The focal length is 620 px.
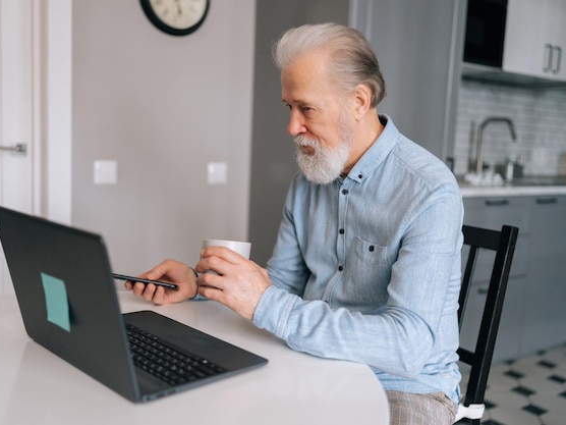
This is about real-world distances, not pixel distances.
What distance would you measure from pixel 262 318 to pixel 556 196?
2.86 m

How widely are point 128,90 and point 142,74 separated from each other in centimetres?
10

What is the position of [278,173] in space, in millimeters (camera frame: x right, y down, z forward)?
(-22, -188, 3016)

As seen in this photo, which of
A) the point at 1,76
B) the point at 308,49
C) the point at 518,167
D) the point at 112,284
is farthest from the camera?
the point at 518,167

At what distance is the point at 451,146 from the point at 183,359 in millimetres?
2493

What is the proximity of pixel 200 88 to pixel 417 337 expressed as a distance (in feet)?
7.06

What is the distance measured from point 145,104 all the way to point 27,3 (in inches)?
24.7

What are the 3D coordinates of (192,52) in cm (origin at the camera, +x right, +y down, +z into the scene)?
(-43, -76, 296)

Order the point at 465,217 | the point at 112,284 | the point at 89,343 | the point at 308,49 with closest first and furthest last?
the point at 112,284 < the point at 89,343 < the point at 308,49 < the point at 465,217

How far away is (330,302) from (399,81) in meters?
1.79

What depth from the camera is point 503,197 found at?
3.18m

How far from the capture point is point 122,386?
87cm

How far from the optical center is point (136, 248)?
2.89 meters

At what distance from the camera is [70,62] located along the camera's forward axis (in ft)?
8.36

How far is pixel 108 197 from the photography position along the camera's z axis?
2.75m

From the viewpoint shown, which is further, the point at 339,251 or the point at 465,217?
the point at 465,217

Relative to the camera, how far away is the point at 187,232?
10.0ft

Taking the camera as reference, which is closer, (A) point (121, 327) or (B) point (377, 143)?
(A) point (121, 327)

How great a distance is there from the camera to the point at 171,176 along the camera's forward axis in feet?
9.69

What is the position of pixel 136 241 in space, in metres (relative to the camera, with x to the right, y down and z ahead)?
(-0.68, 0.13, 2.88)

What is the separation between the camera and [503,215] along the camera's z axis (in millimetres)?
3181

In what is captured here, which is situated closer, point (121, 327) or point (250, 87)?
point (121, 327)

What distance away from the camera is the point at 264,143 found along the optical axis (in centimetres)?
310
